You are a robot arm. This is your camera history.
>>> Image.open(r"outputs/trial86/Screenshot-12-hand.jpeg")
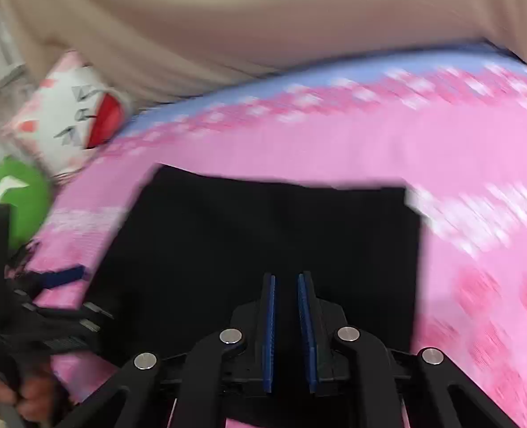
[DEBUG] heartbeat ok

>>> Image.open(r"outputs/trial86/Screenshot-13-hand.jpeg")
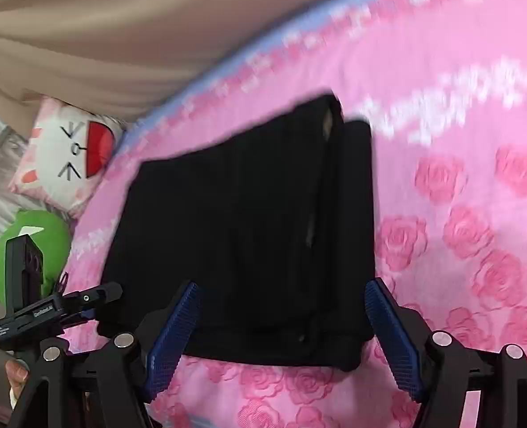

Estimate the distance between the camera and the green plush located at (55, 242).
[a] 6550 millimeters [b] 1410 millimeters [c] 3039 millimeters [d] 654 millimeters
[d] 654 millimeters
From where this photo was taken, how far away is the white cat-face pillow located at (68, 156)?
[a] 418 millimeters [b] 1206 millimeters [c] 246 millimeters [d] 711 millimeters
[d] 711 millimeters
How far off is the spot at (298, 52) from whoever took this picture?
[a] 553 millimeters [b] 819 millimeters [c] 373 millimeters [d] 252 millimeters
[c] 373 millimeters
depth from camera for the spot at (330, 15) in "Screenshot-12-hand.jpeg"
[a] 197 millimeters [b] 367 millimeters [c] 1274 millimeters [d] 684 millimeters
[b] 367 millimeters
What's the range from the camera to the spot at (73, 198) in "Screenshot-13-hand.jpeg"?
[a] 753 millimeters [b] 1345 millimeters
[a] 753 millimeters
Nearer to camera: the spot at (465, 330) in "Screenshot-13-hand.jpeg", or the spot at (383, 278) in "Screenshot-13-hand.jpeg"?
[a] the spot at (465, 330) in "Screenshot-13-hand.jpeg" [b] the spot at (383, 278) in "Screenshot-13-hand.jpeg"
[a] the spot at (465, 330) in "Screenshot-13-hand.jpeg"
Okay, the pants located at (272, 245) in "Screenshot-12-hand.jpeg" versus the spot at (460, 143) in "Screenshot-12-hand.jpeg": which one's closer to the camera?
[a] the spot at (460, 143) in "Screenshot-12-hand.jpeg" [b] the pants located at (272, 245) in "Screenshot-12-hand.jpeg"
[b] the pants located at (272, 245) in "Screenshot-12-hand.jpeg"
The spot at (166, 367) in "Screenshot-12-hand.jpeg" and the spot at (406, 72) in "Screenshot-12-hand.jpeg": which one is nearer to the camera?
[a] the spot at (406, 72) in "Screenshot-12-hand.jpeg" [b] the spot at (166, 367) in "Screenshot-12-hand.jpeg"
[b] the spot at (166, 367) in "Screenshot-12-hand.jpeg"
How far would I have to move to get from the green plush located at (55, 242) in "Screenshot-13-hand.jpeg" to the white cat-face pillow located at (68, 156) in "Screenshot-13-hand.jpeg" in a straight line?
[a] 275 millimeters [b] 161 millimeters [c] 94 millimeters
[a] 275 millimeters
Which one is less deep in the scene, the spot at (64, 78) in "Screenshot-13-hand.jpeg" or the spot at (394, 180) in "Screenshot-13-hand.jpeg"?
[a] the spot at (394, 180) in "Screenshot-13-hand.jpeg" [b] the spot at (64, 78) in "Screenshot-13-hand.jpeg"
[a] the spot at (394, 180) in "Screenshot-13-hand.jpeg"
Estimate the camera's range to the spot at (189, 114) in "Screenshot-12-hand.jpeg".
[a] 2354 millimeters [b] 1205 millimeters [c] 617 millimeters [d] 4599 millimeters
[c] 617 millimeters
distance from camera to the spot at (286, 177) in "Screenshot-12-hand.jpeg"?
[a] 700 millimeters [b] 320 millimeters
[b] 320 millimeters
